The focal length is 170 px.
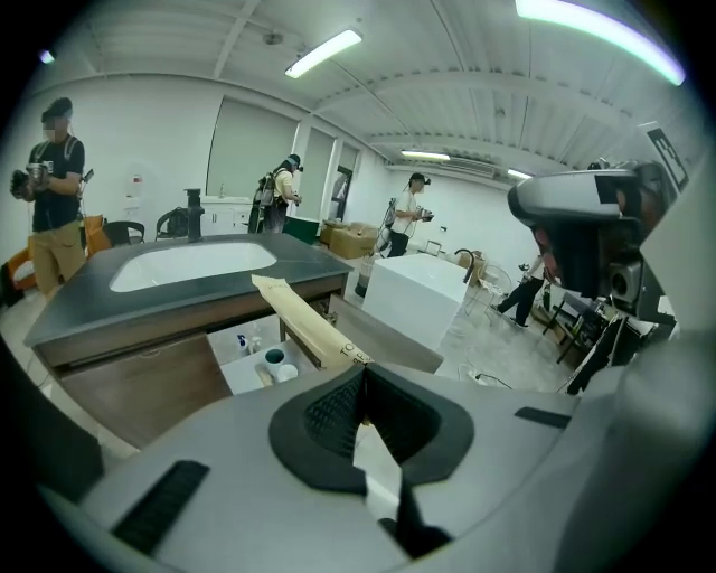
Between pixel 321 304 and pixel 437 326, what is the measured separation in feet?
2.912

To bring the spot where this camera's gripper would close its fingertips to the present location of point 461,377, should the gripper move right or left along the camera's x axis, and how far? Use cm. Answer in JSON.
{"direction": "right", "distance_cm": 83.1}

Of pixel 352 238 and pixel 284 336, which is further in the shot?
pixel 352 238

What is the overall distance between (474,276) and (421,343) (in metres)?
3.223

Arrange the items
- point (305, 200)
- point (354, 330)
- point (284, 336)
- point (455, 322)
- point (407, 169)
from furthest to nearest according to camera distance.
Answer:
point (407, 169), point (305, 200), point (455, 322), point (284, 336), point (354, 330)

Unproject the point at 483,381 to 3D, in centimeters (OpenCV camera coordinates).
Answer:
(107.5, 86.2, 116.6)

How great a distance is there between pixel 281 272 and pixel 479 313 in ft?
9.476

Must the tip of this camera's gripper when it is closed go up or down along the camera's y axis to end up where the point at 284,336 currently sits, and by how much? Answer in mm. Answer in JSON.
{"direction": "down", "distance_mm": 287}

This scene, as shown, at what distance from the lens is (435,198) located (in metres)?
4.310

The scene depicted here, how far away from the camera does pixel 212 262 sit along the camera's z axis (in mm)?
457

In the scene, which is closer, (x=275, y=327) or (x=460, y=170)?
(x=275, y=327)

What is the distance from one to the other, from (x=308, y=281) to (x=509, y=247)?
501.1 cm

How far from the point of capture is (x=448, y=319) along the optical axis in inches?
41.52

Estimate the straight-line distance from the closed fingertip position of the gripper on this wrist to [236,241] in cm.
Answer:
68.4

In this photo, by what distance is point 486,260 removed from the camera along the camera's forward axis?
3860mm

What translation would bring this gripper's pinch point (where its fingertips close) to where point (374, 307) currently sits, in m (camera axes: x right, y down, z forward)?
(0.107, 0.159, 1.349)

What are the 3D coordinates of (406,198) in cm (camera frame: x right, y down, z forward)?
(60.9, -112.9, 208.6)

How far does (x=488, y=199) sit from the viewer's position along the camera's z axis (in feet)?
11.414

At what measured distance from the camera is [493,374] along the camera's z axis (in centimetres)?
124.4

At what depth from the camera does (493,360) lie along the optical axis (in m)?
1.411

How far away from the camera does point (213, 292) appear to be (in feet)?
0.830

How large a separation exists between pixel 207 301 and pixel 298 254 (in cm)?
33.3

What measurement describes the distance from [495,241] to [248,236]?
5022 mm

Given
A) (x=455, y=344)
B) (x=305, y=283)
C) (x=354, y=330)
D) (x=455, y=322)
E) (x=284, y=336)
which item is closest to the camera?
(x=305, y=283)

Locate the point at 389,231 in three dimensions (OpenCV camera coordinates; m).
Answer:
(0.406, -0.732, 2.308)

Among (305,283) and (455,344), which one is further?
(455,344)

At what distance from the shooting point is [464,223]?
4.015 m
